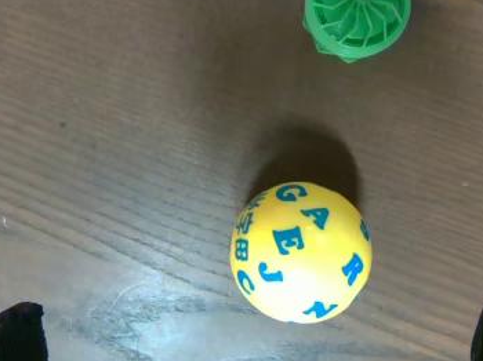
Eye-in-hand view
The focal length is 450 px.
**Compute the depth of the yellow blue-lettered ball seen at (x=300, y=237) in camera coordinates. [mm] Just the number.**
184

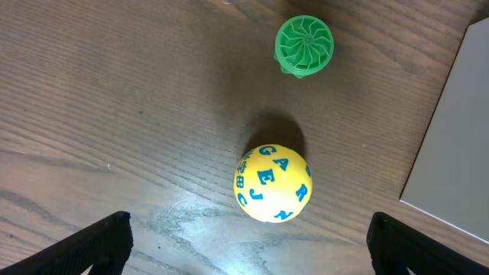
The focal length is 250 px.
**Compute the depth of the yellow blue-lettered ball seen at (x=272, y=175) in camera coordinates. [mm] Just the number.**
184

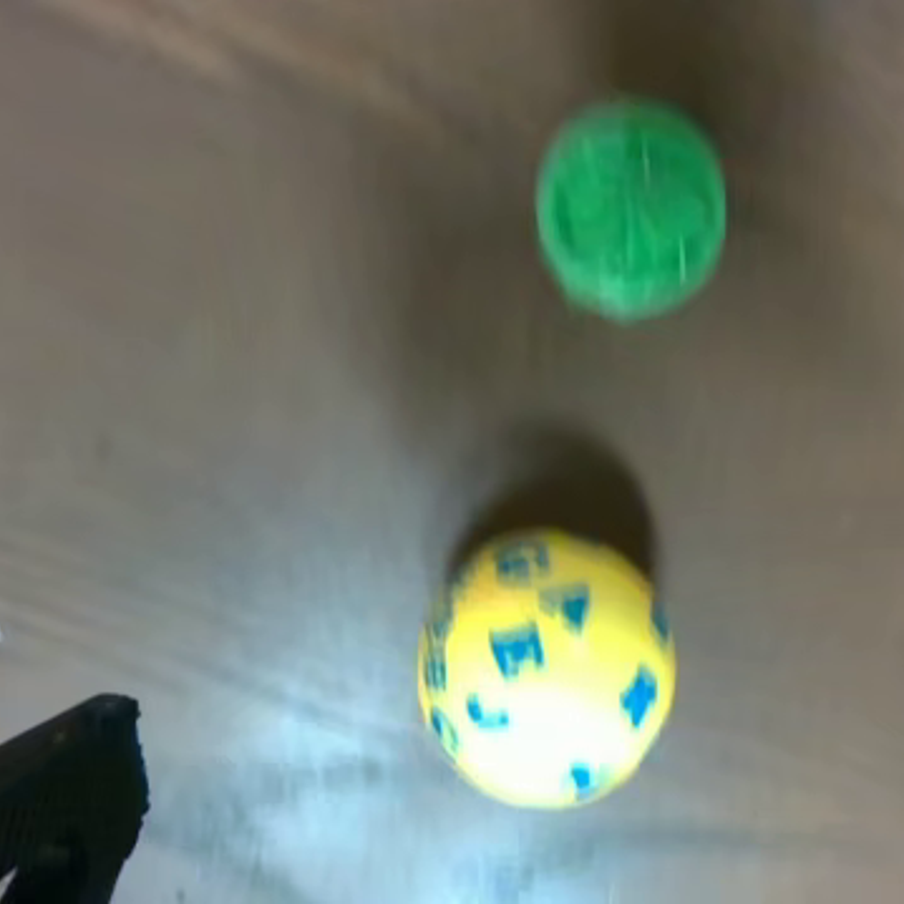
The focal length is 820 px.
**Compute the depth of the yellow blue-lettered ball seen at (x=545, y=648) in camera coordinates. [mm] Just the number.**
183

